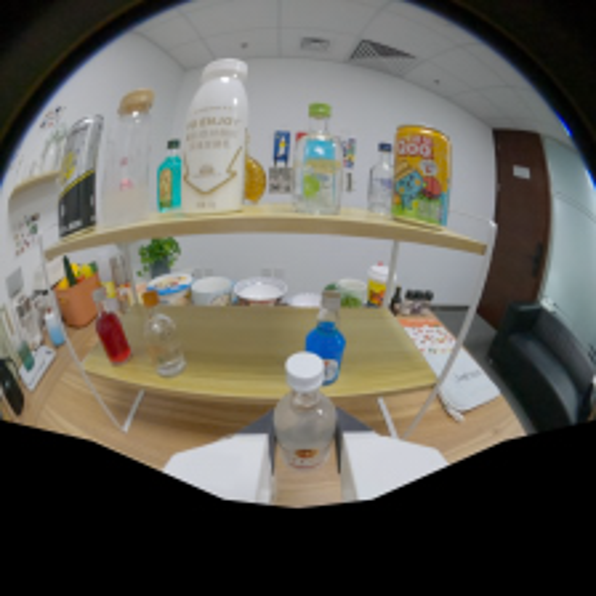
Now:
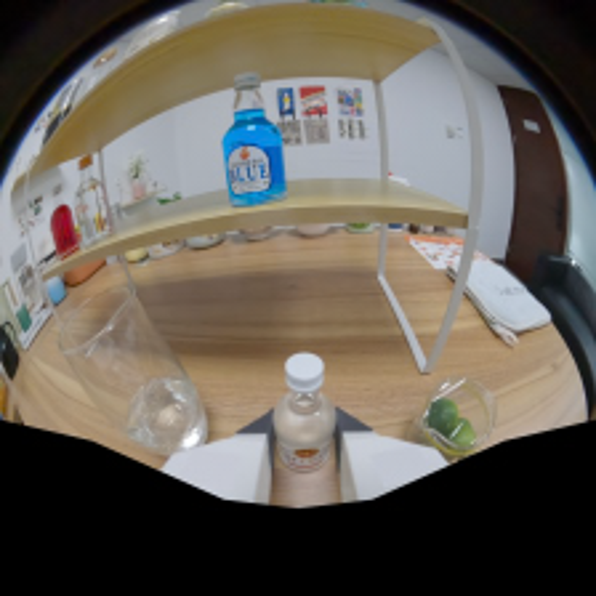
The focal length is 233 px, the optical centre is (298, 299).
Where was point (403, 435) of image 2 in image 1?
hidden
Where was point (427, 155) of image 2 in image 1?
hidden
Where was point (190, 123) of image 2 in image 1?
hidden
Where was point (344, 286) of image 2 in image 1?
hidden
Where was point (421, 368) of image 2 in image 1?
hidden
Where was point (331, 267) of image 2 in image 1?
hidden
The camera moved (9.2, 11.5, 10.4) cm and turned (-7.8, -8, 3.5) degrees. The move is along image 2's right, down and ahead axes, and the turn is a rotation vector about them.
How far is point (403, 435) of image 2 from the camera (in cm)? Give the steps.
Match in image 1: hidden, so can't triangulate
Depth by eye ~ 15.3 cm
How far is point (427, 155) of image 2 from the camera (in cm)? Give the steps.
Match in image 1: hidden, so can't triangulate
Depth by eye ~ 149.9 cm
